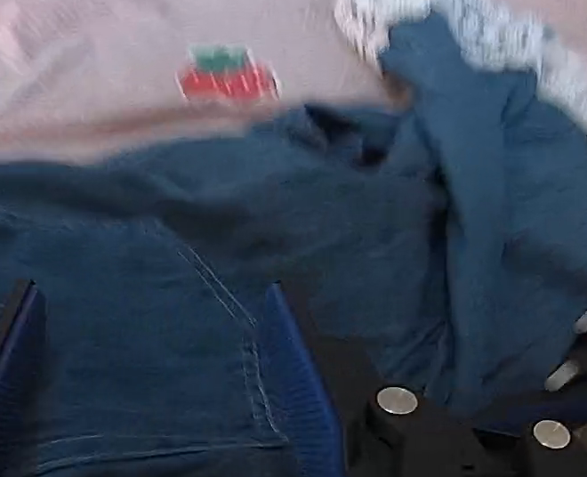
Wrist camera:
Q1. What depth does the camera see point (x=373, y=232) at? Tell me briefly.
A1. Its depth is about 8.0 in.

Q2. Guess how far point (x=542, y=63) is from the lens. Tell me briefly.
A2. Estimated at 14.4 in.

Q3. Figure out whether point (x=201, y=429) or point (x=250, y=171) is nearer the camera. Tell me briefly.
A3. Going with point (x=201, y=429).

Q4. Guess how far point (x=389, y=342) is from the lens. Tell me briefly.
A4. 7.6 in from the camera.

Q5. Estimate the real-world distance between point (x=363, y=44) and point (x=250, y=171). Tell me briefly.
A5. I'd say 7.5 in.

